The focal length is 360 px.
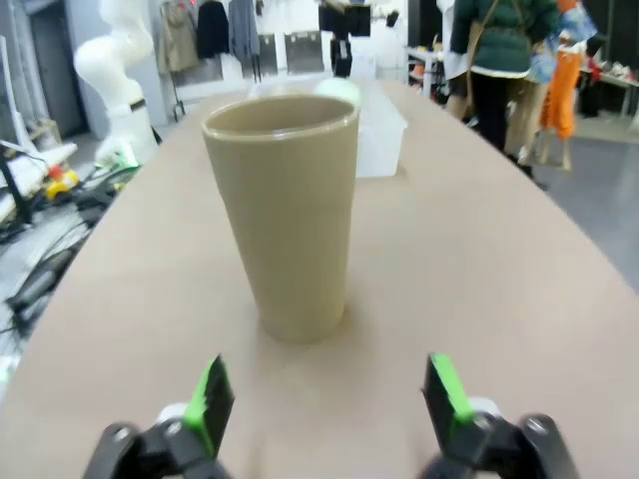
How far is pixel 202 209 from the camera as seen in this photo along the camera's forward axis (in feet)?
1.393

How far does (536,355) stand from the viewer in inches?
9.06

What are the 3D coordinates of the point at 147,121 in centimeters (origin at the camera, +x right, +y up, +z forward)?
(-46.9, 35.6, 85.2)

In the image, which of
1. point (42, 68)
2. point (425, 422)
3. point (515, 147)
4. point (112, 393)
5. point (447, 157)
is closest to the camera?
point (425, 422)

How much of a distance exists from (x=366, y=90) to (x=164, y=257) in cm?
44.6

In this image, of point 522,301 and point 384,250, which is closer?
point 522,301

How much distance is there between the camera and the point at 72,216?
73.6 centimetres

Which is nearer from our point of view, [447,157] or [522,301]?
[522,301]

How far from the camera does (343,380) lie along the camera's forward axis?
231 millimetres

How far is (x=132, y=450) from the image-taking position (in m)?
0.076

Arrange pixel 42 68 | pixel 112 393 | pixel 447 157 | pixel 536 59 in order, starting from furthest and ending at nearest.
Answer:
pixel 42 68, pixel 536 59, pixel 447 157, pixel 112 393

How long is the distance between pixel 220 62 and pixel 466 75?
8.739 ft

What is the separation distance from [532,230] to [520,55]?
1689 millimetres

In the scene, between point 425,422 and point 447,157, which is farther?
point 447,157

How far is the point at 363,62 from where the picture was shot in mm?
3543

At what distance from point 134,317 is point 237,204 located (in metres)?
0.176

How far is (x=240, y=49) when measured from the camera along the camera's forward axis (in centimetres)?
322.8

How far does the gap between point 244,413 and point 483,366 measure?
16.6 centimetres

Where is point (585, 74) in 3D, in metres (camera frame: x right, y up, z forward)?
(3.418, 2.323, 3.372)

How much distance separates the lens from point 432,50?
272.0 centimetres

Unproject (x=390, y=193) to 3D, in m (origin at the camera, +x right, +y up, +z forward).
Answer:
(0.084, 0.073, 0.429)

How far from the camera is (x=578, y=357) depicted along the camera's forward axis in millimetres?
221

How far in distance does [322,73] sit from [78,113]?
3.326 metres
